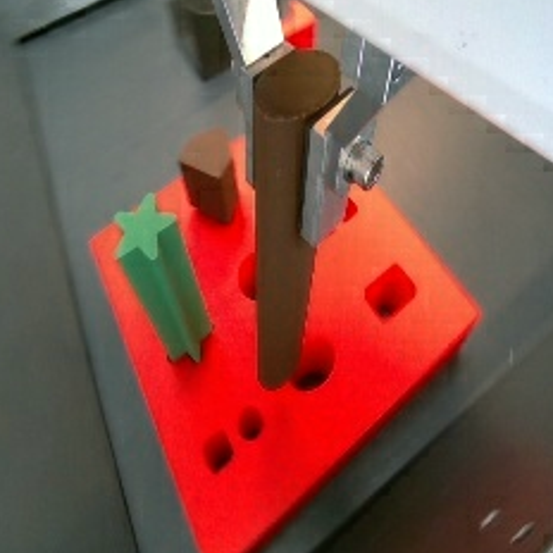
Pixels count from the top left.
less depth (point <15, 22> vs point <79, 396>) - Point <79, 396>.
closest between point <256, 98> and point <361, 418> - Point <256, 98>.
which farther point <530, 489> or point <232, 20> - Point <530, 489>.
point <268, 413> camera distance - 10.0 in.
